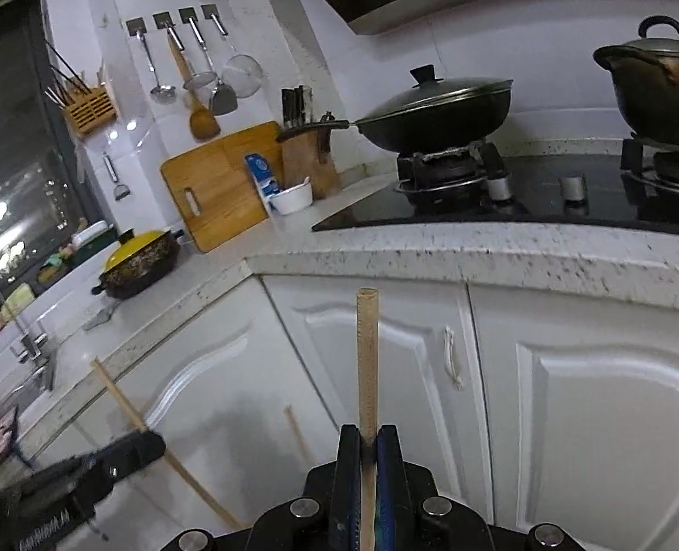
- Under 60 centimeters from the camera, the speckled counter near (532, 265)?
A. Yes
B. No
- A
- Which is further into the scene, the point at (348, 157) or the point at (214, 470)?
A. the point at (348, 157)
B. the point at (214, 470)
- A
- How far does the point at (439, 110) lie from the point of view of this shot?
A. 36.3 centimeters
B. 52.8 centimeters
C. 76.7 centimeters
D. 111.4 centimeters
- B
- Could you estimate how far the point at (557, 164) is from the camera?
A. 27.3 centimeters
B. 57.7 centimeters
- B
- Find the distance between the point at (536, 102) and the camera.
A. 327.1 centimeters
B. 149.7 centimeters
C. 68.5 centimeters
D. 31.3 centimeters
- C
